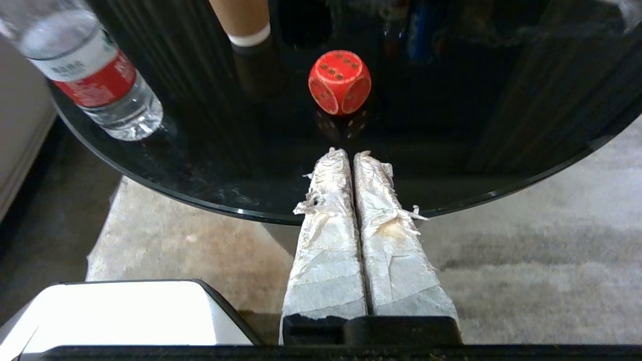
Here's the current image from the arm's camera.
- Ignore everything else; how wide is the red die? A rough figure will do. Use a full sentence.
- The real-world width of the red die is close to 65 mm.
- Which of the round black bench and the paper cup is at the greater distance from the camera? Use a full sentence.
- Of the round black bench and the paper cup, the one sitting further away is the paper cup.
